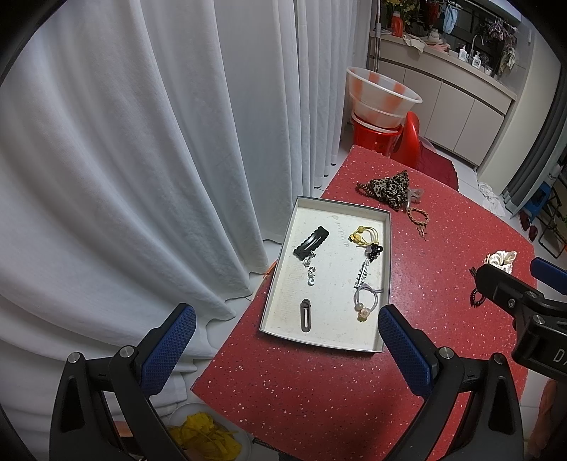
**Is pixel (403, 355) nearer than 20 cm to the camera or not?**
Yes.

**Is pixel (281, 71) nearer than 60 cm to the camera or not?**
Yes.

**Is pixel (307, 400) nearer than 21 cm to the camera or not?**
No.

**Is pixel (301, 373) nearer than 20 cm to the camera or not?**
No.

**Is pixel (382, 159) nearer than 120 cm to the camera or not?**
Yes.

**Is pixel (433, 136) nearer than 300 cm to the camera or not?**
Yes.

